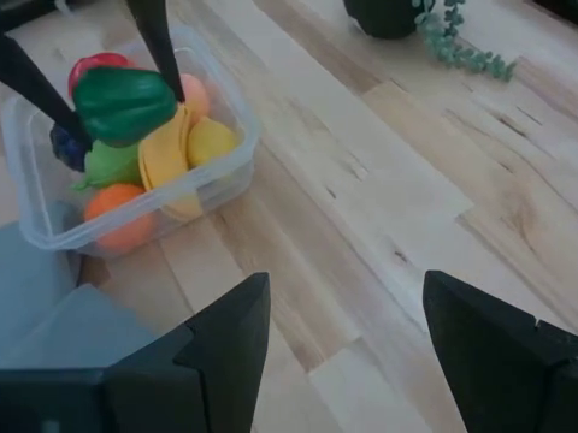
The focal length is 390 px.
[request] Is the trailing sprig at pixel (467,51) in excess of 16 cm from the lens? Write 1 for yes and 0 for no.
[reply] 1
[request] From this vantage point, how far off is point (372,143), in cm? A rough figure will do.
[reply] About 34 cm from the camera.
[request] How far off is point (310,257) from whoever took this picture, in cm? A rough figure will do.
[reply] Roughly 29 cm.
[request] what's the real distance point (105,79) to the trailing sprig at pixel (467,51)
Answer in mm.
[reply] About 317 mm.
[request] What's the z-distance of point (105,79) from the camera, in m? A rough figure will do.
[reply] Estimated at 0.22 m.
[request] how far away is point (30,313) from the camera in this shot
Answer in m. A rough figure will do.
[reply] 0.27 m or so.
